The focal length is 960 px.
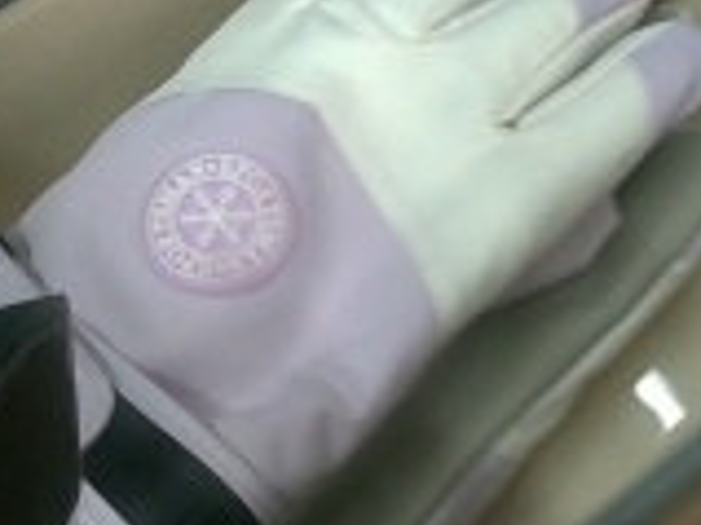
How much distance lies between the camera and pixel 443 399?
21.1cm

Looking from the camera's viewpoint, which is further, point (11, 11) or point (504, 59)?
point (11, 11)

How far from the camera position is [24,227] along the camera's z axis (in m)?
0.200

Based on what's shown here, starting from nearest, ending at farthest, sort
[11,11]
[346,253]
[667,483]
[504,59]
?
1. [667,483]
2. [346,253]
3. [504,59]
4. [11,11]

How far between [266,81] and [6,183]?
0.302ft

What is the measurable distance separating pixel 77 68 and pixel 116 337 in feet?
0.344

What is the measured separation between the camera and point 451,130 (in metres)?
0.196

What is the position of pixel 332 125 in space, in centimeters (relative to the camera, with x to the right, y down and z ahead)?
(-0.4, -2.8, 19.8)

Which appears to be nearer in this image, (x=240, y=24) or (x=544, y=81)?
(x=544, y=81)

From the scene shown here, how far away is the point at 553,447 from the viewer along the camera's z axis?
226 mm

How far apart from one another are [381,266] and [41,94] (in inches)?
4.67

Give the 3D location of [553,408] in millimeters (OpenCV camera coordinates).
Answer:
(45, 32, 212)

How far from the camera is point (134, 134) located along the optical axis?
7.97 inches

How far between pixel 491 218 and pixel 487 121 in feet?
0.077

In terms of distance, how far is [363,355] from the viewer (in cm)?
17.4

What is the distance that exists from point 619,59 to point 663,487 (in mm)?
109

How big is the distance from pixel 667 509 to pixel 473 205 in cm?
7.2

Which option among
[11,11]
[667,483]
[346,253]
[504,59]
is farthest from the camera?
[11,11]

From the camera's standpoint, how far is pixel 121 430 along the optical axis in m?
0.161

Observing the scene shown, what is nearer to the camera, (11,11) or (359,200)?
(359,200)

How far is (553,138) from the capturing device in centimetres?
19.4

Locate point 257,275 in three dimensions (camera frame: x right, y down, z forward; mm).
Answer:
(-18, 3, 182)

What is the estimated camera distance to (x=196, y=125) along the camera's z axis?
199 mm
